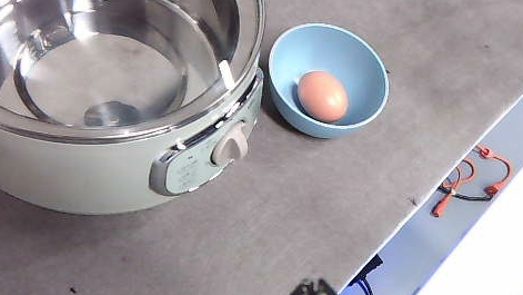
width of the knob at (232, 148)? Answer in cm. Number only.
3.3
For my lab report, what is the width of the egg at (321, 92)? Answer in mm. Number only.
47
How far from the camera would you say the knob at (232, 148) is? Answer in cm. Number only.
37.9
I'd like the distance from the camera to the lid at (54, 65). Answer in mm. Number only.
433
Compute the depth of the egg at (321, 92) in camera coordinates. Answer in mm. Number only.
476
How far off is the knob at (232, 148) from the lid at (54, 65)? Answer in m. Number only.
0.185
